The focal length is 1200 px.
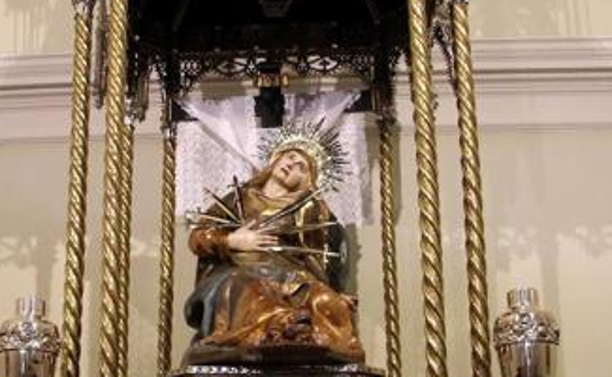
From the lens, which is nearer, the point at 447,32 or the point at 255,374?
the point at 255,374

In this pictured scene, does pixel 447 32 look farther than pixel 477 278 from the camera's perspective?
Yes

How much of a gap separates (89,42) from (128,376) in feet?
7.93

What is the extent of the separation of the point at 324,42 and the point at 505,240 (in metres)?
1.80

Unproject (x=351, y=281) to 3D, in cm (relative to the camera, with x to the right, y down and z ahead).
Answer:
(30, 61, 785)

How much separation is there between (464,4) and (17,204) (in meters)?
3.62

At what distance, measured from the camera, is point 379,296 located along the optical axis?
7888 millimetres

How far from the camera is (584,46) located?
8.35 metres

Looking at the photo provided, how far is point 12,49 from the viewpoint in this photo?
8.60 metres

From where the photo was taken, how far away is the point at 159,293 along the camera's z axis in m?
7.77

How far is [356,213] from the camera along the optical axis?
774 centimetres

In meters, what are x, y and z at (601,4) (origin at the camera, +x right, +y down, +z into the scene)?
(2.09, -1.30, 8.60)

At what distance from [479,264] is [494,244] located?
8.21 ft

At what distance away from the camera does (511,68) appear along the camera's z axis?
8.24 meters

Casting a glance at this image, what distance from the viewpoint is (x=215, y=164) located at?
7677 millimetres

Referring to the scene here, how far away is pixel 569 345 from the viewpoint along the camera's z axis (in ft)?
25.8

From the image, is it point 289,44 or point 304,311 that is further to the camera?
point 289,44

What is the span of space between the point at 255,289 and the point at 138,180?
2.31m

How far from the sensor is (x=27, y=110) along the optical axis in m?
8.37

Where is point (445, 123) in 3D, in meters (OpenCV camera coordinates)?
(0.94, -0.44, 8.15)

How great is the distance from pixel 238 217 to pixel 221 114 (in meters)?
1.24
